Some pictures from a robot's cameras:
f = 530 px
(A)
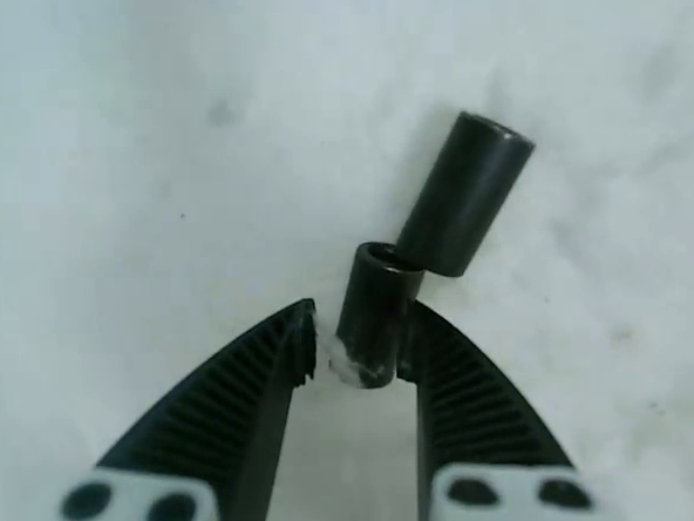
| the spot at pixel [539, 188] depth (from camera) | 12 cm. |
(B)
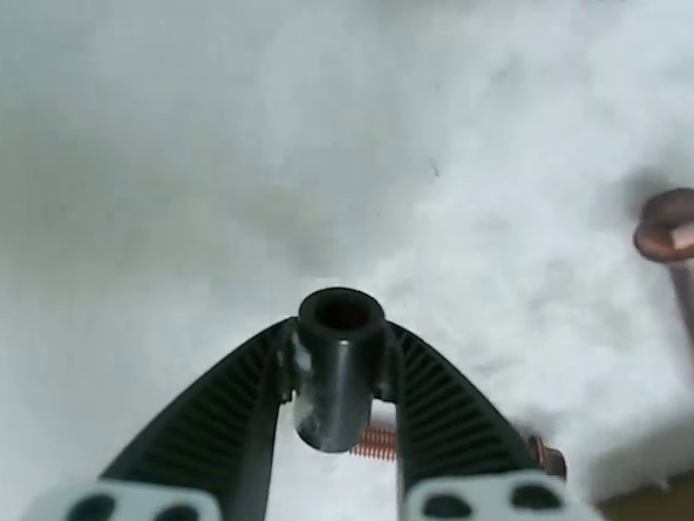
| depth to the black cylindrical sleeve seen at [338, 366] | 11 cm. |
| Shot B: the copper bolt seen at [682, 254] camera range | 11 cm. |
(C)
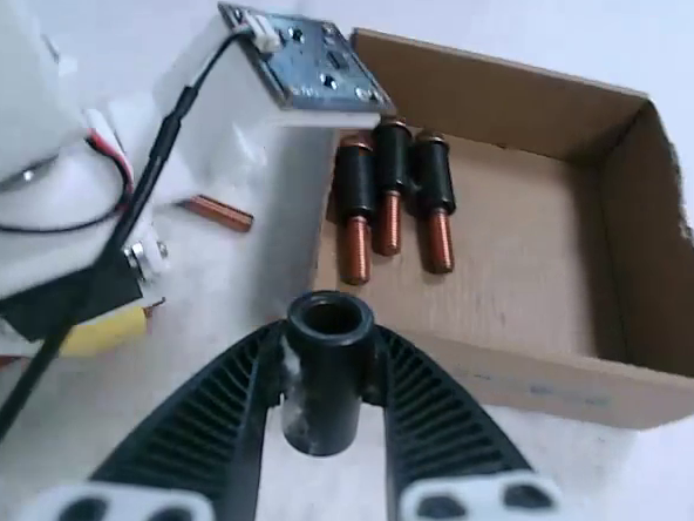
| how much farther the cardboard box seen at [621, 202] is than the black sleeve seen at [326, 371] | 16 cm. |
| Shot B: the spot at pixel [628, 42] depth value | 10 cm. |
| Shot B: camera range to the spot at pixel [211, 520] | 7 cm. |
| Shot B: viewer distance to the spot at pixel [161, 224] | 13 cm. |
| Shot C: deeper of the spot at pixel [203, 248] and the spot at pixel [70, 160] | The spot at pixel [203, 248]. |
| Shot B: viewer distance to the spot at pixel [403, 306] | 14 cm. |
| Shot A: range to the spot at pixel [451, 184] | 12 cm. |
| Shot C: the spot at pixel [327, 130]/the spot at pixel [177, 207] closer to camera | The spot at pixel [177, 207]. |
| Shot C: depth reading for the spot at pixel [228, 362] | 11 cm. |
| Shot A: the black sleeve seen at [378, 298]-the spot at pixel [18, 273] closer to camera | The black sleeve seen at [378, 298]. |
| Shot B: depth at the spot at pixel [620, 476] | 17 cm. |
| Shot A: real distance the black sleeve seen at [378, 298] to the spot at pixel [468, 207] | 3 cm. |
